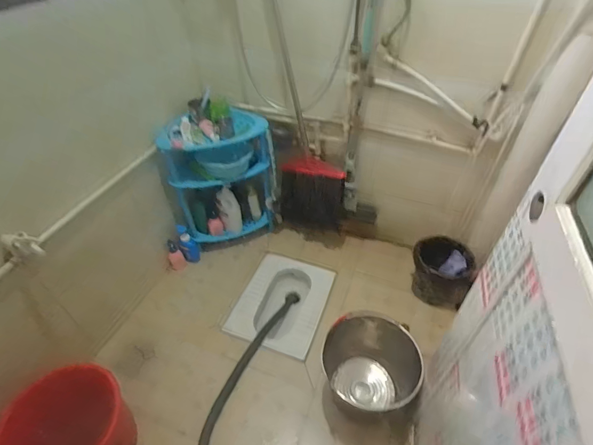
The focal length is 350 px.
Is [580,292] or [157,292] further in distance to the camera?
[157,292]

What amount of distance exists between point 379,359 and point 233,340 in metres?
0.607

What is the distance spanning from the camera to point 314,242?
6.329ft

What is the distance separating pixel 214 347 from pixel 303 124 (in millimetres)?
1054

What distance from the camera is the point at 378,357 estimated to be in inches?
51.12

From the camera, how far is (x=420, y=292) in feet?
5.345

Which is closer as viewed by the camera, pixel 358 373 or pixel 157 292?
pixel 358 373

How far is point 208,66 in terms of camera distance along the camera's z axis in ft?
5.255

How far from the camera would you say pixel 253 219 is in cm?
191.7

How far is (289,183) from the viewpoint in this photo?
1.770 m

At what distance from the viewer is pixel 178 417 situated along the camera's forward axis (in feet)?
3.968

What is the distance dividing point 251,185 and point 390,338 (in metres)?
1.018

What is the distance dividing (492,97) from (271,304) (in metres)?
1.299

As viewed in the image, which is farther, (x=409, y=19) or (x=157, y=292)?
(x=157, y=292)

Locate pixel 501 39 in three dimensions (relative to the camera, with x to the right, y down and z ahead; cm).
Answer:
(68.8, -61.3, 116.4)

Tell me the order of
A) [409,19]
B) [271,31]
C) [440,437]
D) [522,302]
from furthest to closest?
1. [271,31]
2. [409,19]
3. [440,437]
4. [522,302]

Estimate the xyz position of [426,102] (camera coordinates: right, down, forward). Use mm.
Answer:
(515, -477, 1376)

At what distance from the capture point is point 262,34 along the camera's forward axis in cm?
150.2

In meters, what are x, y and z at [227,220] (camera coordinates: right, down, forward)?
(-0.368, -0.010, 1.862)

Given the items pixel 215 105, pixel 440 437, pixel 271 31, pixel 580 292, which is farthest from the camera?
pixel 215 105

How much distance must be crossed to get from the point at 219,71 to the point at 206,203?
632mm

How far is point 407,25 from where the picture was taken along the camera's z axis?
1238mm

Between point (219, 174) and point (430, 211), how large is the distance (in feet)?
3.390
